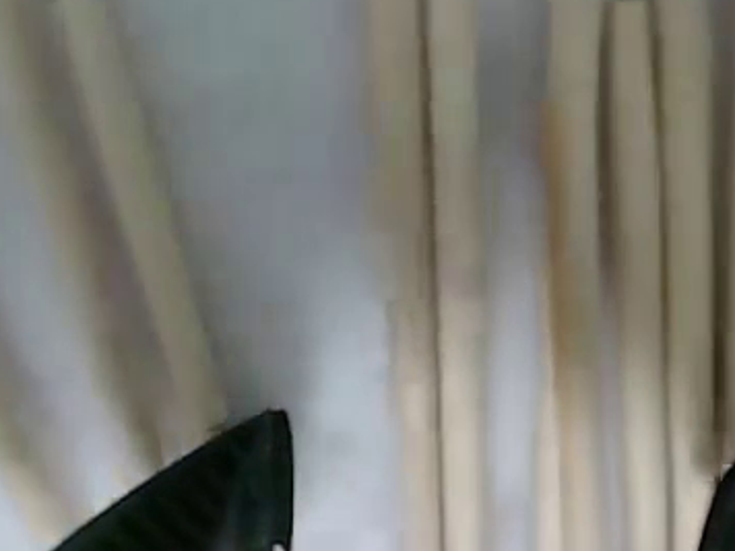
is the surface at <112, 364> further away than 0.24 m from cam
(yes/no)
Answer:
no
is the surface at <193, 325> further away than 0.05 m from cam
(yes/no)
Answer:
yes
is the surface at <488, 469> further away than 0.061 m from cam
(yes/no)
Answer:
yes
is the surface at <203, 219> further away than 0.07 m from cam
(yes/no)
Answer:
yes
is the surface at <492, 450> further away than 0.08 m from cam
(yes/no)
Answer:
yes
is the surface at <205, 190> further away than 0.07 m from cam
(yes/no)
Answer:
yes
